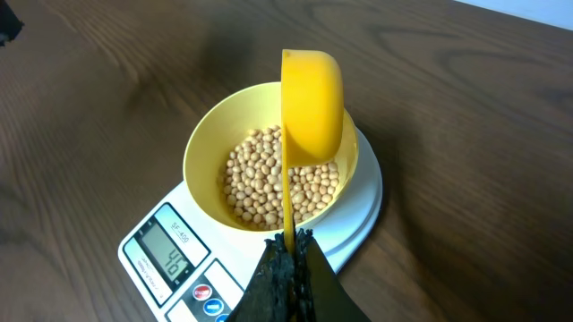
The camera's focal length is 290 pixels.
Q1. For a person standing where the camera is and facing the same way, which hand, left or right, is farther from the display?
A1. right

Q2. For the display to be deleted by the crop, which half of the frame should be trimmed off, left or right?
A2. left

